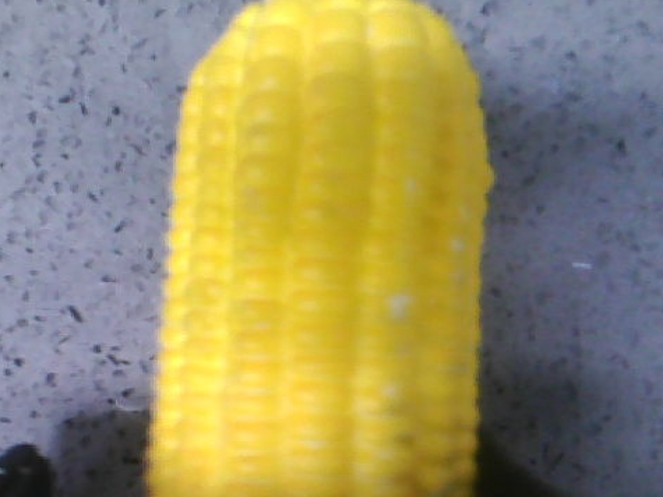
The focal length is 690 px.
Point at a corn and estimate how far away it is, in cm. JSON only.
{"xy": [321, 346], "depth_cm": 8.9}
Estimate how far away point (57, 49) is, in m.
0.144
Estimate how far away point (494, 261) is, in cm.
14.0
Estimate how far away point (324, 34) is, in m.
0.095
